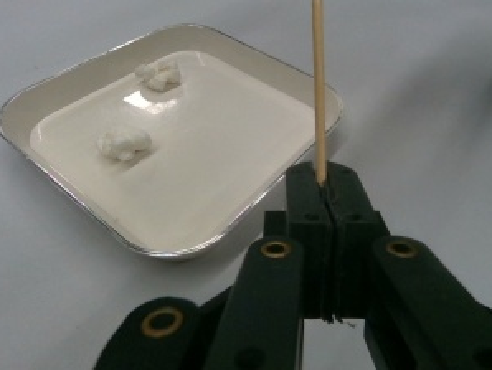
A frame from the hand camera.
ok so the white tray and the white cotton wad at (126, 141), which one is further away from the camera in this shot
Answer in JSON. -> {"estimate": "white tray"}
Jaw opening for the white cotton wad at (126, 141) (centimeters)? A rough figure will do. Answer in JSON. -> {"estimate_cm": 2}
